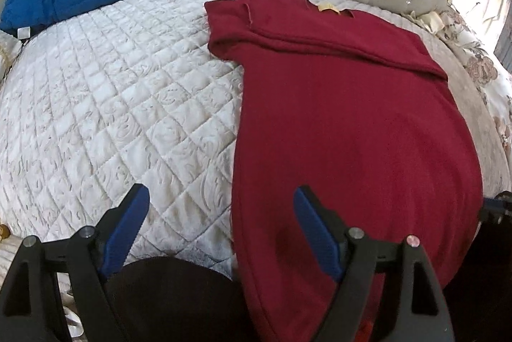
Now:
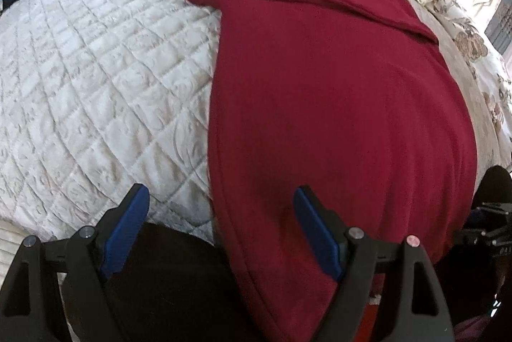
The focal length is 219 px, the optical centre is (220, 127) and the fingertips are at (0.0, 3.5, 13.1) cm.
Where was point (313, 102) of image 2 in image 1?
[323, 157]
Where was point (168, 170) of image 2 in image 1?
[196, 216]
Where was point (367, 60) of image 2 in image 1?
[375, 110]
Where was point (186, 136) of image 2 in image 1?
[213, 189]
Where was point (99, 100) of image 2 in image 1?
[135, 151]
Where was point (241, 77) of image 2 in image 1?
[261, 136]
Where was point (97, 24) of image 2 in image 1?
[128, 71]
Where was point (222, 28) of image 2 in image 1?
[244, 85]
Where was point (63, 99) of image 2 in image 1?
[100, 144]
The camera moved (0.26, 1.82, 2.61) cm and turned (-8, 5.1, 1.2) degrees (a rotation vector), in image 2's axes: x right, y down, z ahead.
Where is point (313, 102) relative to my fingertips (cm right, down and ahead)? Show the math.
Same point in image 1: (323, 157)
Lens distortion: too large to triangulate
Depth ≈ 15.0 cm
Right of the camera ≈ 6.9 cm
Down from the camera ≈ -1.9 cm
From the fingertips = (right, down, depth) - fingertips = (6.9, -1.9, 15.0) - (0.0, 3.5, 13.1) = (6.9, -5.4, 1.9) cm
Between the fingers? no
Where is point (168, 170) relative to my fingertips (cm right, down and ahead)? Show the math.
Same point in image 1: (196, 216)
Lens distortion: too large to triangulate
Depth ≈ 13.8 cm
Right of the camera ≈ -3.4 cm
Down from the camera ≈ 2.8 cm
From the fingertips = (right, down, depth) - fingertips = (-3.4, 2.8, 13.8) - (0.0, 3.5, 13.1) = (-3.4, -0.7, 0.7) cm
Between the fingers? maybe
